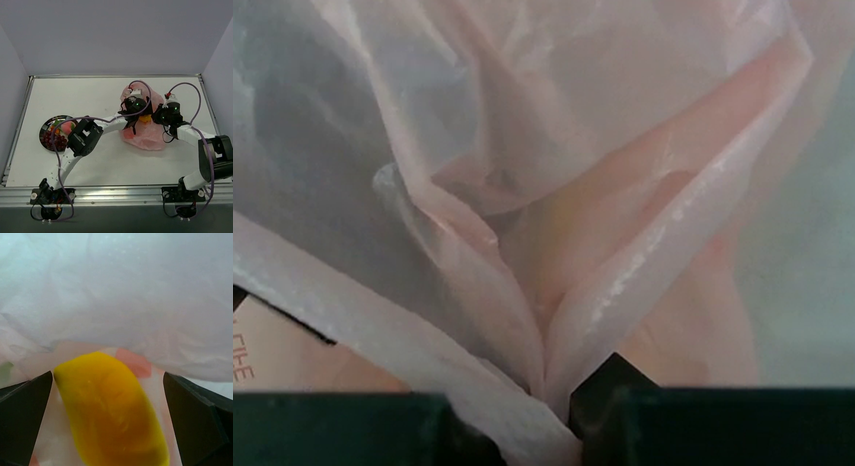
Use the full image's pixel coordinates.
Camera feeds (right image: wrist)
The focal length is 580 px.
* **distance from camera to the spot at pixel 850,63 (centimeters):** 17.7
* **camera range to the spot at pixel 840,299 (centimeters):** 16.9
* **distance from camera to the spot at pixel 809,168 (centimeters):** 17.8
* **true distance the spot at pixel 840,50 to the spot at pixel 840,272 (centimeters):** 7.0
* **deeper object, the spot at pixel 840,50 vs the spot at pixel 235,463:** spot at pixel 840,50
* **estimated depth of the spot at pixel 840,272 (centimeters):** 17.0
